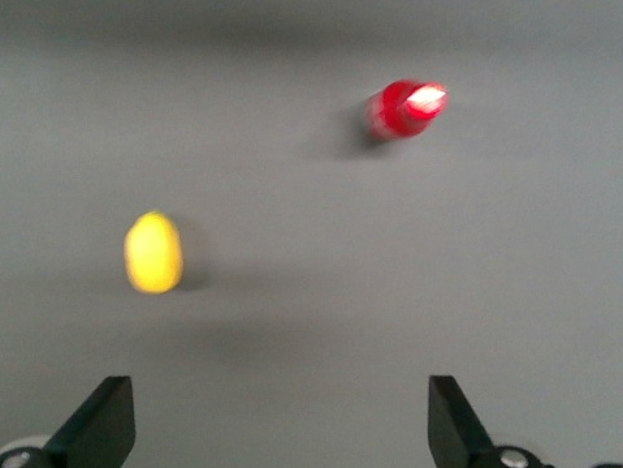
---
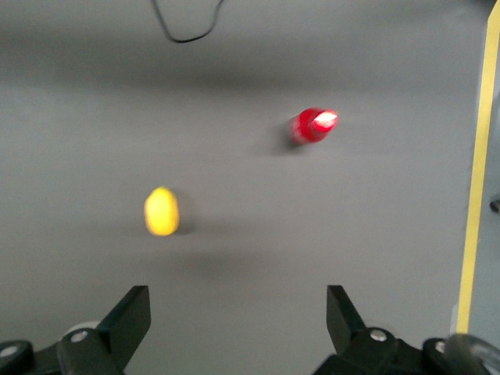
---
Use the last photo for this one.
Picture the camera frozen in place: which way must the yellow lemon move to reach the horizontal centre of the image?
Right.

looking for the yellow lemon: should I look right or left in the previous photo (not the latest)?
Left.

